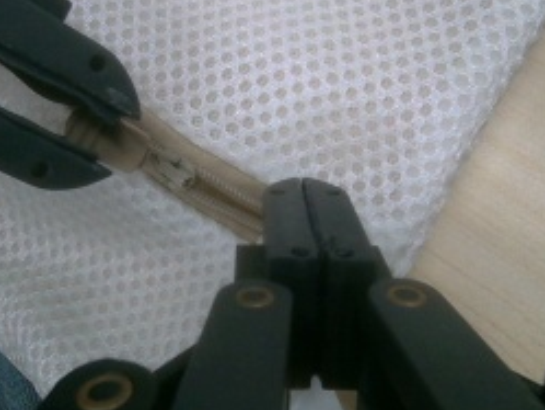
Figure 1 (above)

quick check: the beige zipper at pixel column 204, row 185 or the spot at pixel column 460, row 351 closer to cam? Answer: In the comparison between the beige zipper at pixel column 204, row 185 and the spot at pixel column 460, row 351, the closer to the camera is the spot at pixel column 460, row 351.
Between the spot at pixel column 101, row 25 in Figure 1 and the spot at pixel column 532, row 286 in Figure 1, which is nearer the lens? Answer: Between the spot at pixel column 532, row 286 in Figure 1 and the spot at pixel column 101, row 25 in Figure 1, the one that comes first in depth is the spot at pixel column 532, row 286 in Figure 1.
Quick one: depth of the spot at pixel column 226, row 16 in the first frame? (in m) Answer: The camera's distance to the spot at pixel column 226, row 16 in the first frame comes out to 0.121 m.
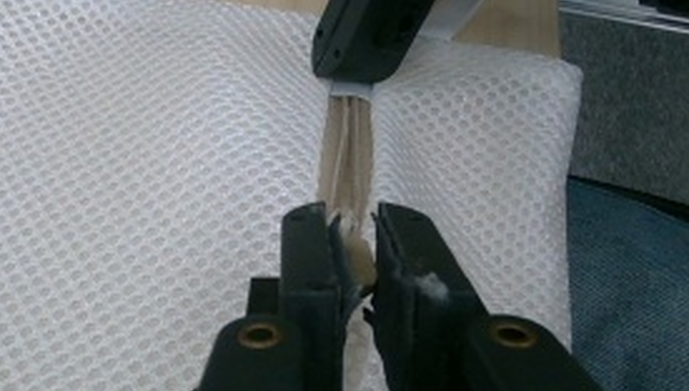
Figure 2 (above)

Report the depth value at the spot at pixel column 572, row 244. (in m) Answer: The spot at pixel column 572, row 244 is at a depth of 0.221 m.
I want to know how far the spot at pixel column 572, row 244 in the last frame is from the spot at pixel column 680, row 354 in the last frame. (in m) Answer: As the crow flies, the spot at pixel column 572, row 244 in the last frame to the spot at pixel column 680, row 354 in the last frame is 0.052 m.
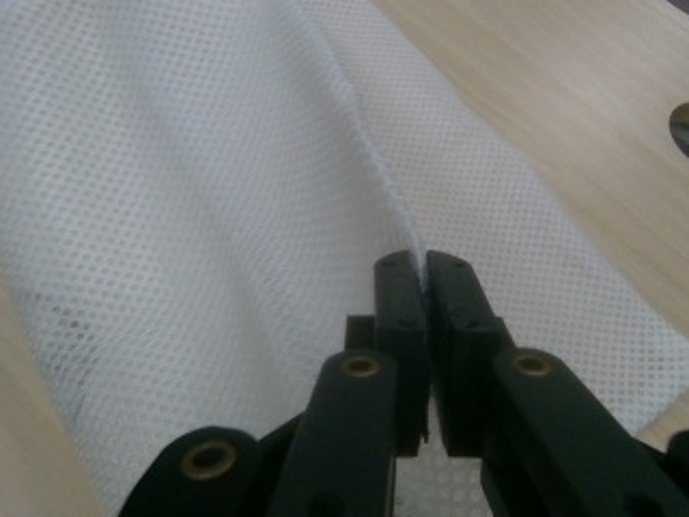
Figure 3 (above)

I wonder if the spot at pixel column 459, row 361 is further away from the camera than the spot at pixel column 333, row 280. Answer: No.
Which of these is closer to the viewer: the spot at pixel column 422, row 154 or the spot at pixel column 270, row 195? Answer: Comparing the spot at pixel column 422, row 154 and the spot at pixel column 270, row 195, the smaller distance from the camera belongs to the spot at pixel column 270, row 195.
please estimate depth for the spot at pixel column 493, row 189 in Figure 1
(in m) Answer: Seen from the camera, the spot at pixel column 493, row 189 in Figure 1 lies at a depth of 0.108 m.
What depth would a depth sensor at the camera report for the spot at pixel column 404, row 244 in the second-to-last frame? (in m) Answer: The camera is separated from the spot at pixel column 404, row 244 in the second-to-last frame by 0.086 m.
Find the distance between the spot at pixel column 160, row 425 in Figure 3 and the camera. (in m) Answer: Looking through the camera, the spot at pixel column 160, row 425 in Figure 3 is about 0.162 m away.
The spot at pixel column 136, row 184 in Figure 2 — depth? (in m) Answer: From where the picture was taken, the spot at pixel column 136, row 184 in Figure 2 is about 0.154 m away.
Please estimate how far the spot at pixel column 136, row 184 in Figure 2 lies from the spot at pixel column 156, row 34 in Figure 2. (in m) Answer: The actual distance between the spot at pixel column 136, row 184 in Figure 2 and the spot at pixel column 156, row 34 in Figure 2 is close to 0.056 m.
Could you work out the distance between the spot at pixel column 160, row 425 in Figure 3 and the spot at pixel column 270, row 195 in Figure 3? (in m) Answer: The spot at pixel column 160, row 425 in Figure 3 and the spot at pixel column 270, row 195 in Figure 3 are 0.093 m apart.
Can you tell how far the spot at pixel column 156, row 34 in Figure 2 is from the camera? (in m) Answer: The spot at pixel column 156, row 34 in Figure 2 sits 0.178 m from the camera.
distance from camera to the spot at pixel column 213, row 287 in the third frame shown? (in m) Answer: The spot at pixel column 213, row 287 in the third frame shown sits 0.183 m from the camera.
